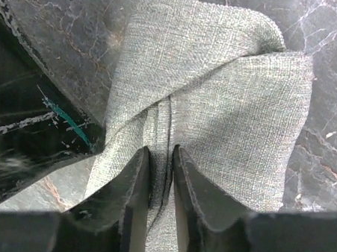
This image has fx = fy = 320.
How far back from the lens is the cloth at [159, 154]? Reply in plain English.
Its depth is about 143mm.
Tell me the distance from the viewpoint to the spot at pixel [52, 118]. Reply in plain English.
The depth is 118mm.
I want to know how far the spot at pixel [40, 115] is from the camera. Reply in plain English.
That's 113mm.
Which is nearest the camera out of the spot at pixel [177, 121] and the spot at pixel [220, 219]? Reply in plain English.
Should be the spot at pixel [220, 219].
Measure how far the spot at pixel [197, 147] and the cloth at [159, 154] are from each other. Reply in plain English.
Straight line: 18mm.
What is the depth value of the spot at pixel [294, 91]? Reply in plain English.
133mm, roughly.
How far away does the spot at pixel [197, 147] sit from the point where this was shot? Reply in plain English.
About 147mm from the camera.
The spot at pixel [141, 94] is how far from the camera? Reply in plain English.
Somewhere near 132mm.
